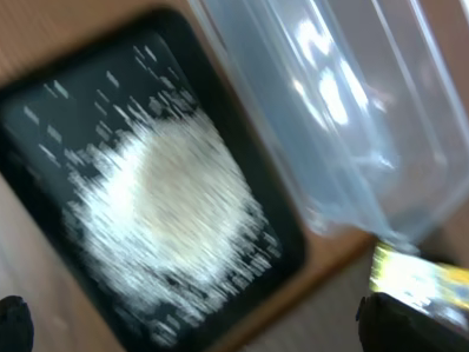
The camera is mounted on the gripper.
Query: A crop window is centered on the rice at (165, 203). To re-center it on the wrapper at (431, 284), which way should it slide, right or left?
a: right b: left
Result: a
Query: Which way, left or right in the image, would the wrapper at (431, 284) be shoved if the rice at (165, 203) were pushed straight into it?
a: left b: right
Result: b
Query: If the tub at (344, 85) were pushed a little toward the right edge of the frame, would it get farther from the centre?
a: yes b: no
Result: a
